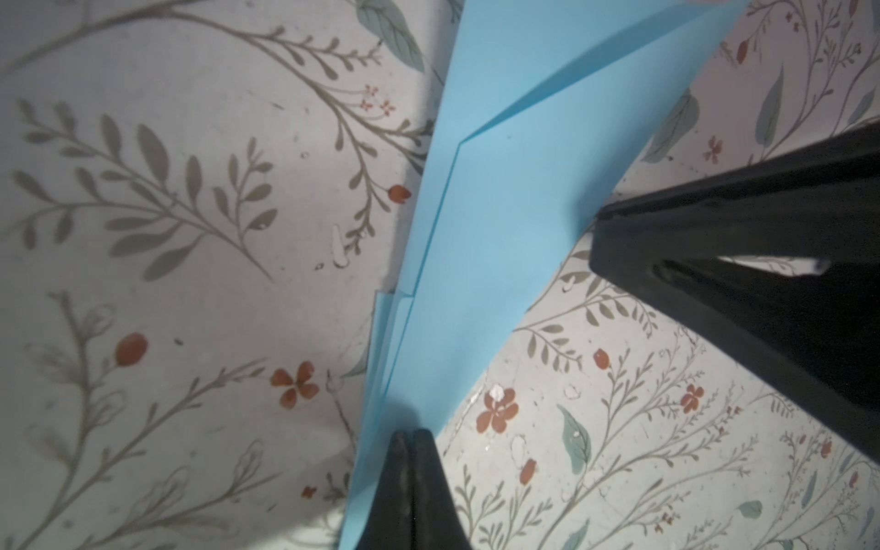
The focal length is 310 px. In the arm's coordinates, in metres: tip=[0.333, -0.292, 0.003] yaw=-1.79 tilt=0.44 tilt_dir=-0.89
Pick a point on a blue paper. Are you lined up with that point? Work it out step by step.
Blue paper: pixel (569, 75)
Going straight down, the gripper lands at: (406, 439)
Gap right in the image: about 0.053 m
Gap up in the image: about 0.109 m
Image right, in the arm's axes = (cos(yaw), sin(yaw)) = (cos(-1.79), sin(-1.79)) = (-0.217, -0.976)
Image up, in the arm's axes = (-sin(yaw), cos(yaw)) = (0.976, -0.217)
Move = gap right * image right + gap up * image up = 0.053 * (-0.217, -0.976) + 0.109 * (0.976, -0.217) = (0.095, -0.075) m
New position = tip + move = (0.333, -0.292) + (0.095, -0.075) = (0.428, -0.367) m
Distance to move = sqrt(0.095^2 + (-0.075)^2) = 0.121 m
Lined up (within 0.02 m)? 0.121 >= 0.02, so no
